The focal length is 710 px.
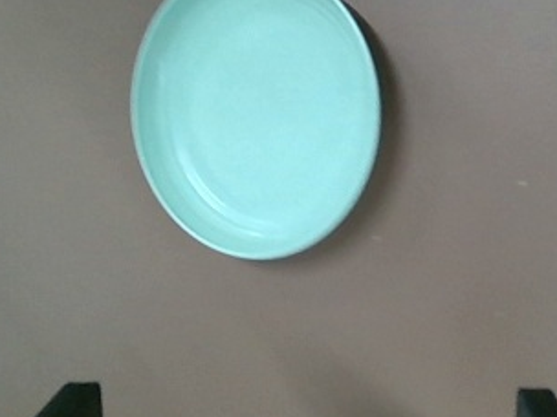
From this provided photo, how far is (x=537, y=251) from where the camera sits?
39.9cm

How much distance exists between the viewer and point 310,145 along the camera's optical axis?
469mm

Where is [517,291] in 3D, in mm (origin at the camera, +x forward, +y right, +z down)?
(409, 140, 49)

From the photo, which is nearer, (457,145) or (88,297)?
(457,145)

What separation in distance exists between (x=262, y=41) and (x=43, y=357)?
358 millimetres

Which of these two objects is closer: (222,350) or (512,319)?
(512,319)

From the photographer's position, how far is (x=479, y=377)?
16.92 inches

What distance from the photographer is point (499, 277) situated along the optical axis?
41.4cm

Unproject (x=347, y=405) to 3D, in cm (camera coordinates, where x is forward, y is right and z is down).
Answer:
(48.7, 4.7, 13.1)

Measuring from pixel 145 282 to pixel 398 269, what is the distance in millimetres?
220

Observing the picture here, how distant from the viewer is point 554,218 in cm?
39.1

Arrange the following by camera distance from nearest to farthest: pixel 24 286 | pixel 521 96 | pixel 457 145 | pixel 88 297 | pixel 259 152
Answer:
pixel 521 96, pixel 457 145, pixel 259 152, pixel 88 297, pixel 24 286

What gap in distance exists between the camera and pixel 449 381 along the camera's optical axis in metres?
0.441

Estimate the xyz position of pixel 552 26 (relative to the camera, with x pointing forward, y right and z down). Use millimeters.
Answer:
(376, 153, -102)

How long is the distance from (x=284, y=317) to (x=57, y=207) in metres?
0.238

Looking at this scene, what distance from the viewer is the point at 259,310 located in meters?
0.519

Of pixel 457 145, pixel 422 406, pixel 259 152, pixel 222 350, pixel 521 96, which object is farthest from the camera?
pixel 222 350

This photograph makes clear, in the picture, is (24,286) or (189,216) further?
(24,286)

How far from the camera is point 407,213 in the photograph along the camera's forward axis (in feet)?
1.450

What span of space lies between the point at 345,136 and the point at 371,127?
0.079ft

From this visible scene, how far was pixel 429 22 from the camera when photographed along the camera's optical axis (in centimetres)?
41.7

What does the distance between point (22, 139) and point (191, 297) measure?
219mm

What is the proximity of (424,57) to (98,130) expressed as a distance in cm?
28.8
